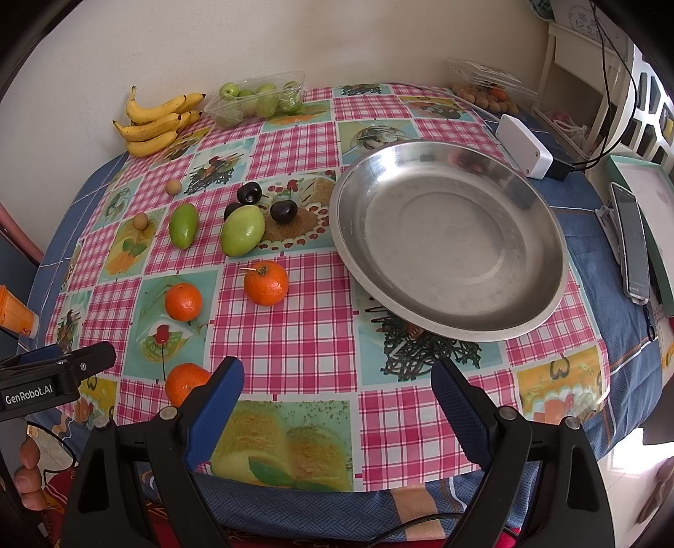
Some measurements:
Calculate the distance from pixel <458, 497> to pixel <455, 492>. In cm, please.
Around 0.5 centimetres
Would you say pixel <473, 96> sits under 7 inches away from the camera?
No
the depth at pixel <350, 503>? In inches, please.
Around 5.2 inches
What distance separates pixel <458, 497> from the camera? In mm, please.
Around 127 millimetres
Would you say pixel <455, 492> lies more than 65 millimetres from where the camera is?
Yes
